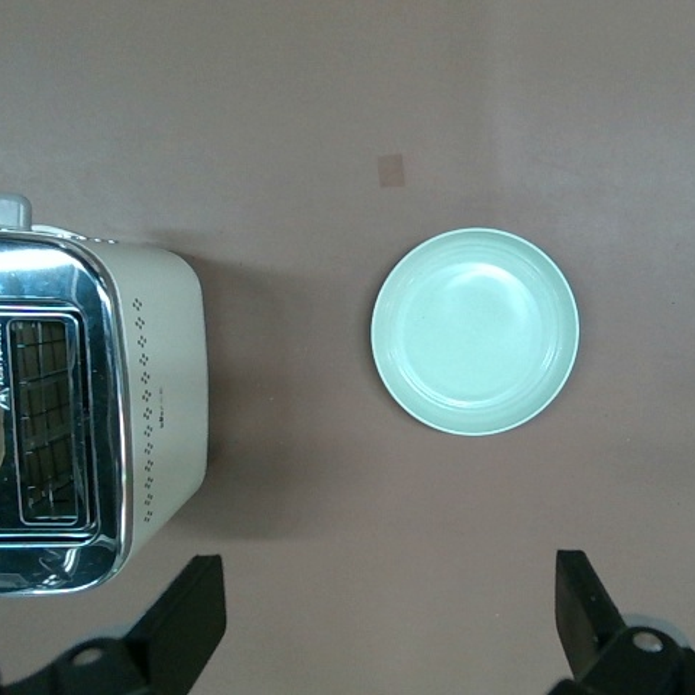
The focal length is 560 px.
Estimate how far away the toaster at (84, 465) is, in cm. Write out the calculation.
Real size ~ 24.4 cm
Opposite edges: (84, 238), (84, 590)
Size in the image = 590 - 238 = 352 px
Distance = focal length * real size / size in the image = 560 * 24.4 / 352 = 38.8 cm
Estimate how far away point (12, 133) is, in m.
0.51
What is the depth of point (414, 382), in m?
0.55
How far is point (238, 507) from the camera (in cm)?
57.0
